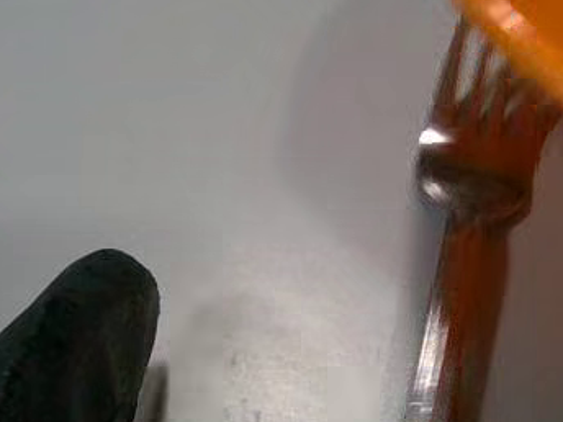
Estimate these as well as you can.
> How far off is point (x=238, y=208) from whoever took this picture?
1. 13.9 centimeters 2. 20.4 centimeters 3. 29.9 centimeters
1
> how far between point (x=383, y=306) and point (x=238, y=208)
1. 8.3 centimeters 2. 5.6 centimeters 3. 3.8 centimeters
3
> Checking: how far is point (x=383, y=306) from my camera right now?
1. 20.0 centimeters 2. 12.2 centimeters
2
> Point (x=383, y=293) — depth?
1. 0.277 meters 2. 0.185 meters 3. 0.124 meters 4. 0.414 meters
3
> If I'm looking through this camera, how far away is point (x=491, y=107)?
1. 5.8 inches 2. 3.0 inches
1
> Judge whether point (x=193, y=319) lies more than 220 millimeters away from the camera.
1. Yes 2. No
2
